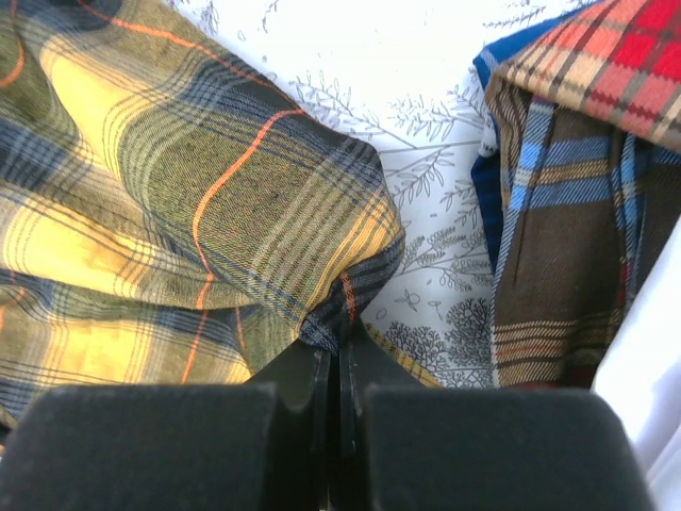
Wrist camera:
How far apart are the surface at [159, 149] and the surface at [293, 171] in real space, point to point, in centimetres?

about 5.2 cm

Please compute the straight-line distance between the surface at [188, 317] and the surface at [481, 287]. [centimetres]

about 15.2 cm

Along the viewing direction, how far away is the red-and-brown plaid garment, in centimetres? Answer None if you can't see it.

about 13.4 cm

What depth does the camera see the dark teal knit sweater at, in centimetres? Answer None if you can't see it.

None

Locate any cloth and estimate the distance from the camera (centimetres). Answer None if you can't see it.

[341, 319], 11.9 cm

